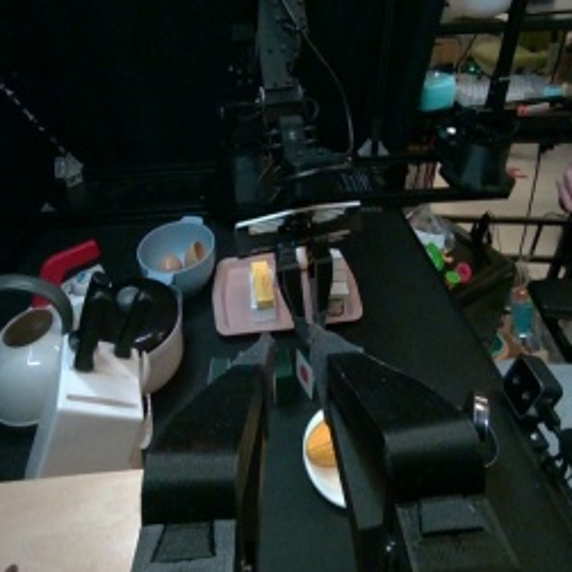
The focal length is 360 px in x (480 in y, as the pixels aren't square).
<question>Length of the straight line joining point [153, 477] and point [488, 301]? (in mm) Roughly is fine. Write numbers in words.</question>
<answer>One thousand sixty-three millimetres.</answer>
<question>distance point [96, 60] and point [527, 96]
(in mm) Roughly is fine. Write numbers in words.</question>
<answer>One thousand one hundred thirty-eight millimetres.</answer>
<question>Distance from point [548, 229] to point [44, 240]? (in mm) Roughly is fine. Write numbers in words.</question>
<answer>One thousand eight hundred ninety-three millimetres.</answer>
